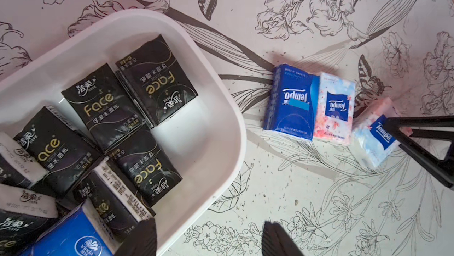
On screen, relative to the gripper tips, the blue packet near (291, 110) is higher.
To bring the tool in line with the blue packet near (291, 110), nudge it right.
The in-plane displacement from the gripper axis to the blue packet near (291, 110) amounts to 3.4 inches right and 1.5 inches down.
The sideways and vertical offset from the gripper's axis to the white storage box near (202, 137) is 0.4 inches left and 2.5 inches down.
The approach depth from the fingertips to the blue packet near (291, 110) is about 6.4 inches.
